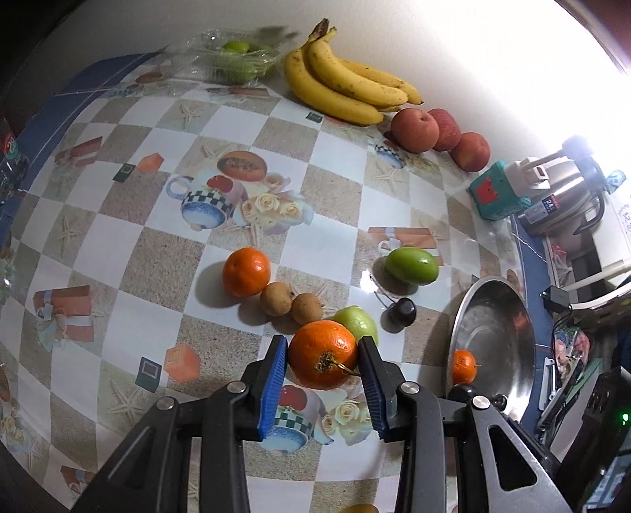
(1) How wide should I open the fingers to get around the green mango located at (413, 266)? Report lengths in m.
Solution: Probably around 0.035 metres.
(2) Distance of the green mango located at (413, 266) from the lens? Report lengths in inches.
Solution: Somewhere near 8.5 inches.
